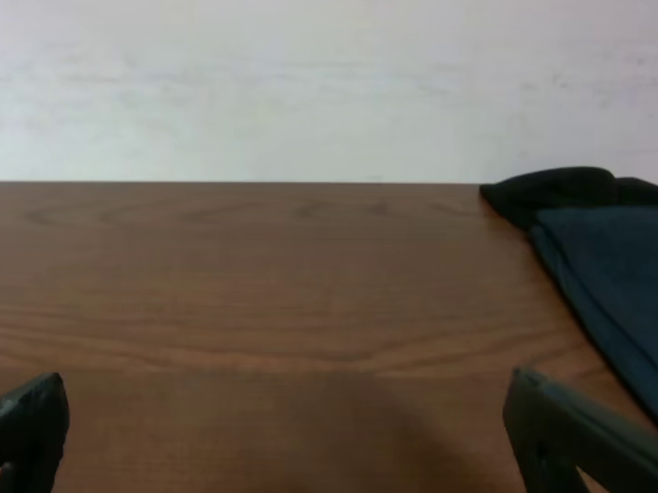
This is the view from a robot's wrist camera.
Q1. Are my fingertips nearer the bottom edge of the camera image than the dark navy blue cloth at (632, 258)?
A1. Yes.

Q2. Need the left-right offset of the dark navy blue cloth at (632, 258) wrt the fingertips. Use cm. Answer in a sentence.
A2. Lining my fingers up with the dark navy blue cloth at (632, 258) takes a sideways move of 30 centimeters right.

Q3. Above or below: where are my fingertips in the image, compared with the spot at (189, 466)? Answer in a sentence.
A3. In the image, the fingertips are above the spot at (189, 466).

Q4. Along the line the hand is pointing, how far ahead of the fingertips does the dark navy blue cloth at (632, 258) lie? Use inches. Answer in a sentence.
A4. The remaining forward travel before the fingers are even with the dark navy blue cloth at (632, 258) is 11 inches.

